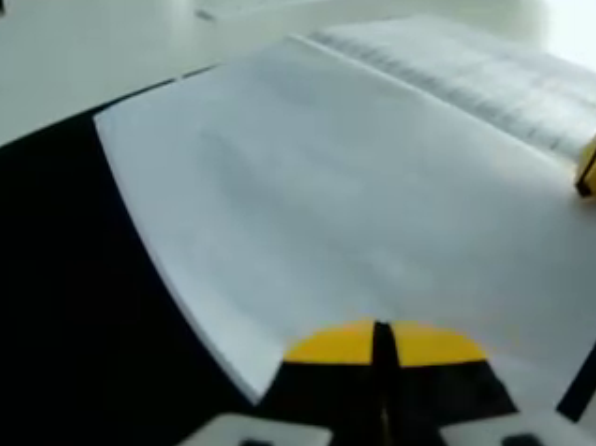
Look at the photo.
farther from lens, the point at (396, 201) or the point at (328, 70) = the point at (328, 70)
farther from lens, the point at (531, 392) or the point at (467, 388) = the point at (531, 392)
farther from lens, the point at (550, 197) or the point at (516, 32) = the point at (516, 32)
the point at (433, 188) depth (from camera) = 17.2 cm
true distance the point at (328, 70) to the point at (433, 188) = 13.5 cm
